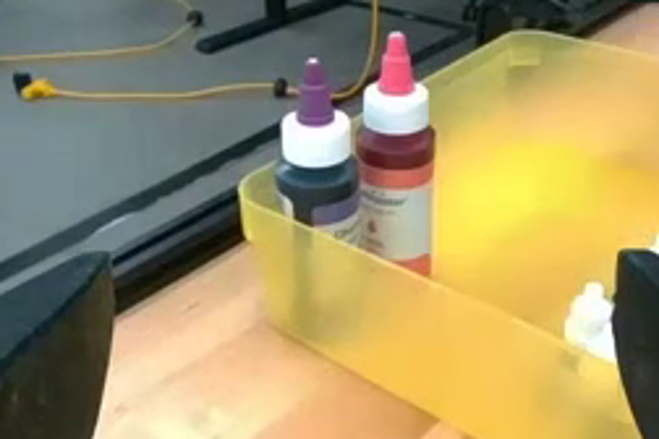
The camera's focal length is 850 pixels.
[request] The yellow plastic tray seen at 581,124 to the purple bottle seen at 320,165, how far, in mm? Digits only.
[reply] 233
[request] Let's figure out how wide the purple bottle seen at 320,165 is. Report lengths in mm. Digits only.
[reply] 27
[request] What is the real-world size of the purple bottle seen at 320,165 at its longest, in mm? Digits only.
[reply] 68
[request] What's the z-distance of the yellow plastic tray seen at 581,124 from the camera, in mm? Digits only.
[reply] 502
